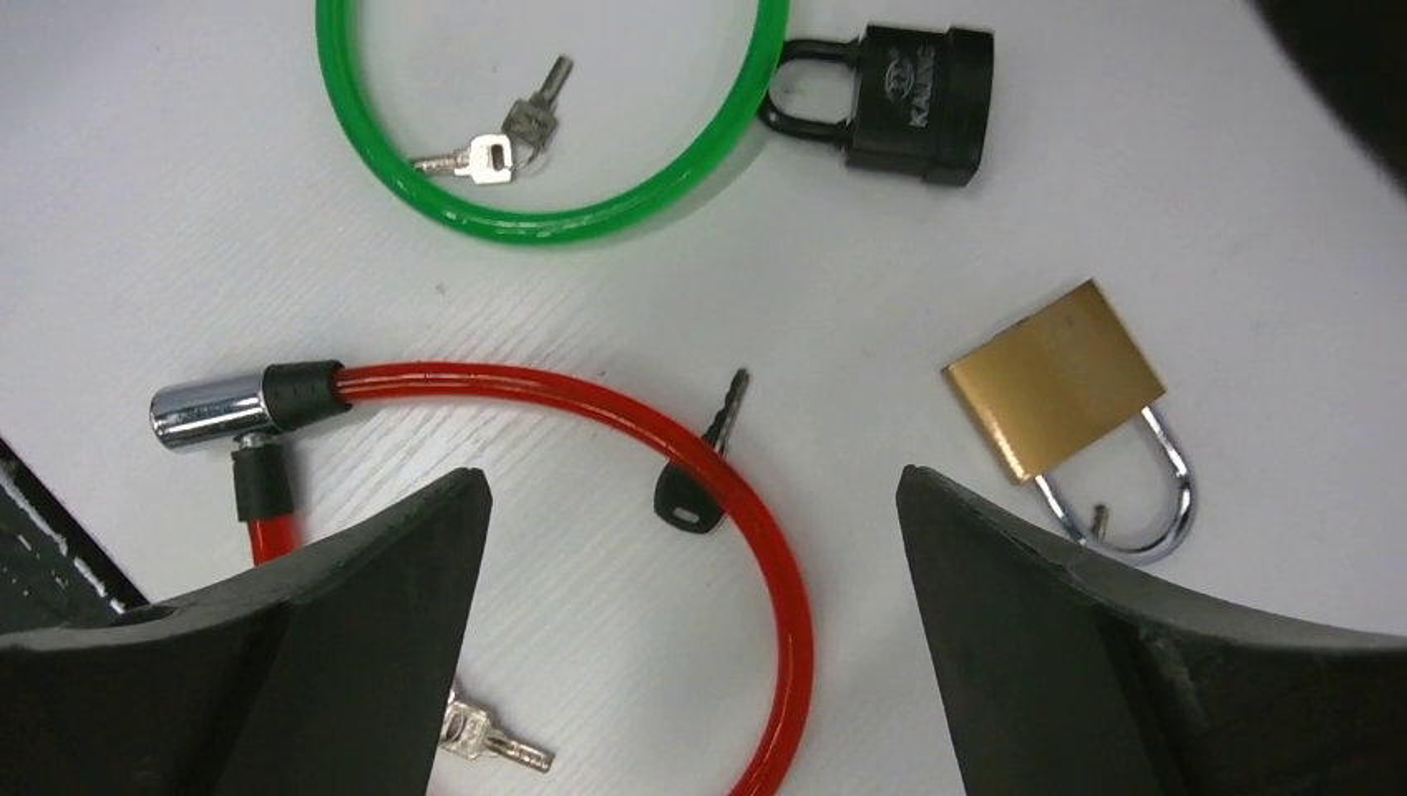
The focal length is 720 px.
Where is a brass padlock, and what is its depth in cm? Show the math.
Position in the image: (1057, 382)
Opposite edges: (1017, 324), (1167, 553)
Size in pixels = sqrt((1167 - 1017)^2 + (553 - 324)^2) = 274 px
Physical size ≈ 10.3 cm
Distance from the camera = focal length * physical size / size in pixels = 720 * 10.3 / 274 = 27.1 cm
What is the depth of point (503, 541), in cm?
25.9
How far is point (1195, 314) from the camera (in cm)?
27.9
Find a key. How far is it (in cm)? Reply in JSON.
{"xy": [686, 506], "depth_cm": 25.8}
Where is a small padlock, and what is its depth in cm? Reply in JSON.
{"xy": [916, 128], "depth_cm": 25.9}
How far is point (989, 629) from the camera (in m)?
0.104
